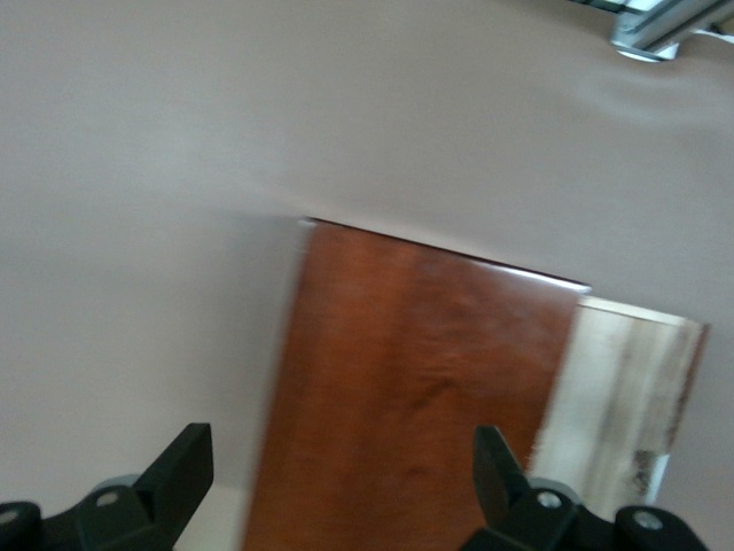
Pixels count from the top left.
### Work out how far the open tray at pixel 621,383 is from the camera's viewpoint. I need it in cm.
51 centimetres

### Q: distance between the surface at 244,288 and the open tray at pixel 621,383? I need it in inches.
19 inches

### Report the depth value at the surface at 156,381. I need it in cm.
62 centimetres

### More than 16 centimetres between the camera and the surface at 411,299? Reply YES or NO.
YES

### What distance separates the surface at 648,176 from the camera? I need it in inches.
24 inches

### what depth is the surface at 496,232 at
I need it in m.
0.61 metres

